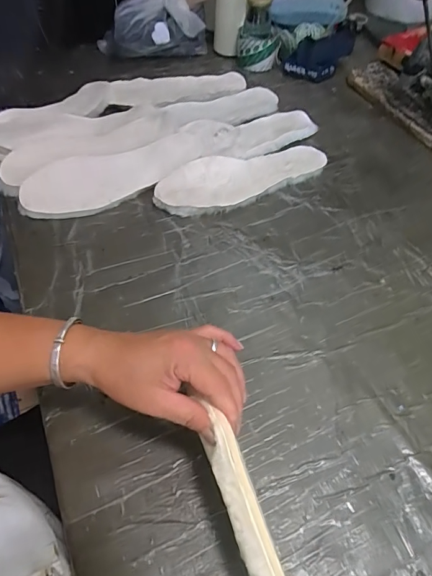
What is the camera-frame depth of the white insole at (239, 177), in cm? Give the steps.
Opposite edges: (153, 192), (326, 164)
True size parallel to the image plane ≈ 26.3 cm
Size in pixels = √((326 - 153)² + (192 - 164)²) = 175 px
Focal length ≈ 400 px
Depth = focal length · true size / size in pixels = 400 · 26.3 / 175 = 60.1 cm
